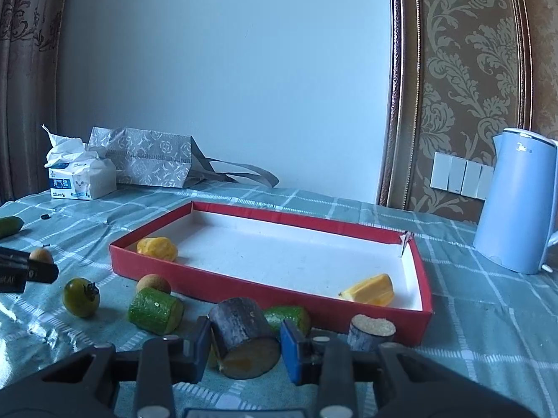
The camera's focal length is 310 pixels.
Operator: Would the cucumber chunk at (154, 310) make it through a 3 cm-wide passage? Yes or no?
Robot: No.
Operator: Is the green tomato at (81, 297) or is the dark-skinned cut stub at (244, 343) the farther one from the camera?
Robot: The green tomato.
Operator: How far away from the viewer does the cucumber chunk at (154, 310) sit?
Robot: About 22.7 cm.
